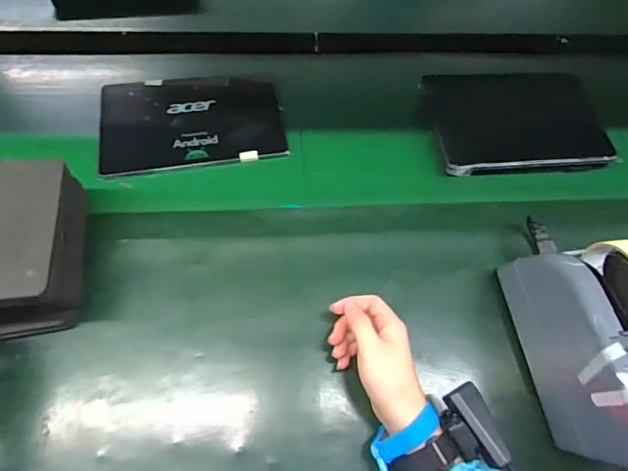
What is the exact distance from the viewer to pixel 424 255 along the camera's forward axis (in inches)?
21.66

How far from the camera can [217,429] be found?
454mm

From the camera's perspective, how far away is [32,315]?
0.444m

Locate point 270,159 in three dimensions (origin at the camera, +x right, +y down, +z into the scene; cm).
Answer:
(-6.1, -10.7, 59.7)

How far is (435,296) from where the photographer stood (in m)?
0.526

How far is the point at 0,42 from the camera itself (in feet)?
2.034

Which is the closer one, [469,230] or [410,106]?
[469,230]

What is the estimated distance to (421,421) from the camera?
410 mm

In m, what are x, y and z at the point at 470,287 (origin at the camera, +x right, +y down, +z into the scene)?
(0.194, 0.062, 0.544)

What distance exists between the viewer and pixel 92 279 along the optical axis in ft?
1.650

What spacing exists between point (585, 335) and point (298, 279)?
29.7cm

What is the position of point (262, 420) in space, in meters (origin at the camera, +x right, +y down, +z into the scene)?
(-0.054, 0.191, 0.464)

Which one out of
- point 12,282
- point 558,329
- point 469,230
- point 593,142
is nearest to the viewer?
point 12,282

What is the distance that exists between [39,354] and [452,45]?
0.705 m

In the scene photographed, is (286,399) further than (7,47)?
No

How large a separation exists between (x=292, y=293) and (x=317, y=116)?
0.273m

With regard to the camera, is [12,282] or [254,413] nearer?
[12,282]

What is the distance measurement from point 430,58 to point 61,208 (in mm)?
563

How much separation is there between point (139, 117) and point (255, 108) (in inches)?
6.45

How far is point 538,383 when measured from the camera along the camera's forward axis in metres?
0.474

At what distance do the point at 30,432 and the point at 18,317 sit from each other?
11.7 cm

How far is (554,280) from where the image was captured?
1.429 feet

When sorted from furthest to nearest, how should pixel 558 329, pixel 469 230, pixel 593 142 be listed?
pixel 593 142, pixel 469 230, pixel 558 329
